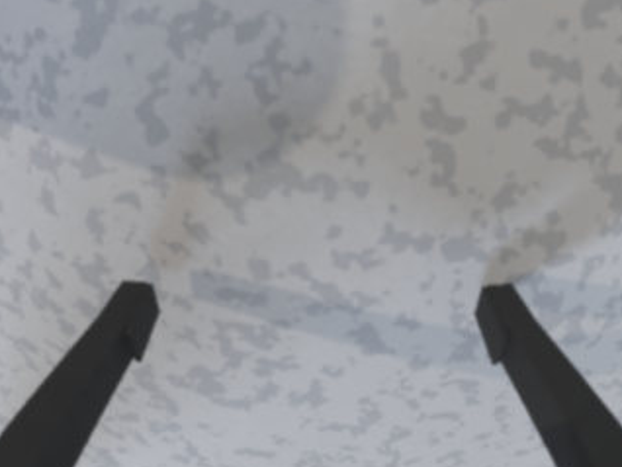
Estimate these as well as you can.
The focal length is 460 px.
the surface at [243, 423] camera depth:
19.6 centimetres.
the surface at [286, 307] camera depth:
15.7 centimetres.
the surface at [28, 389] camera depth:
20.7 centimetres.
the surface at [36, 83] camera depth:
12.0 centimetres.
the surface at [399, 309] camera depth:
15.4 centimetres.
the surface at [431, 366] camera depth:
16.9 centimetres.
